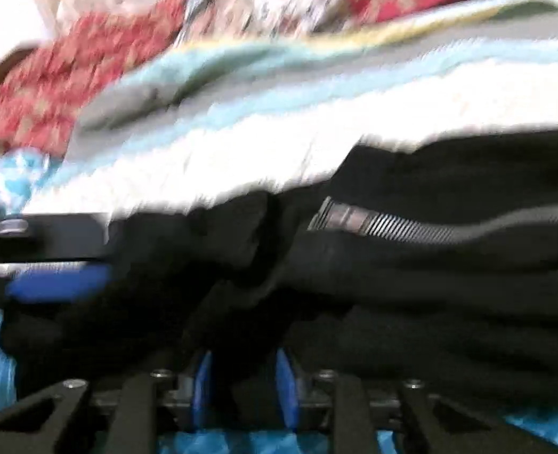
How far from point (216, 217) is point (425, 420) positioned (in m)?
0.131

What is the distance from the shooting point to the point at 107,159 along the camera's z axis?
71.8 centimetres

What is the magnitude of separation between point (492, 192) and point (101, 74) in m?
1.073

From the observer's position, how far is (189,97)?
0.792 meters

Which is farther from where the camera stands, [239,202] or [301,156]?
[301,156]

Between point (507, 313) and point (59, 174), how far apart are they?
918mm

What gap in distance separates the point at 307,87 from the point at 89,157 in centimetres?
52.8

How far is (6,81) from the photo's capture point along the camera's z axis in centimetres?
103.6

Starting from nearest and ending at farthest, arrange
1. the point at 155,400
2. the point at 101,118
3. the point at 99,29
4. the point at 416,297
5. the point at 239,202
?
the point at 155,400 < the point at 416,297 < the point at 239,202 < the point at 101,118 < the point at 99,29

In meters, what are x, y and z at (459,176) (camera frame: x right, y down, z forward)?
(0.096, -0.028, 0.194)

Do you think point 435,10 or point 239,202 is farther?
point 435,10

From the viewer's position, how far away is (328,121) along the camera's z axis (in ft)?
1.478

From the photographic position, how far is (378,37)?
585mm

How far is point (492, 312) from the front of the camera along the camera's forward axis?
134 millimetres

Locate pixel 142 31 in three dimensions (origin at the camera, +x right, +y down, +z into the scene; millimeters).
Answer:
(-388, -589, 1026)

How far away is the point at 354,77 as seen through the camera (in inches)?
21.01

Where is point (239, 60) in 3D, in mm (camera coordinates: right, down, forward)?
(-70, -318, 704)

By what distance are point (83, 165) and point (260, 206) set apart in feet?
2.453

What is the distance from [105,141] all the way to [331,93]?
0.565 metres

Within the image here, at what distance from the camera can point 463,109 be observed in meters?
0.341

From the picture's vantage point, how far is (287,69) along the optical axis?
0.658m

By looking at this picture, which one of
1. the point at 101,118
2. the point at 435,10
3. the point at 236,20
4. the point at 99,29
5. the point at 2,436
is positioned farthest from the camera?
the point at 99,29

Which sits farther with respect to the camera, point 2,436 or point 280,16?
point 280,16
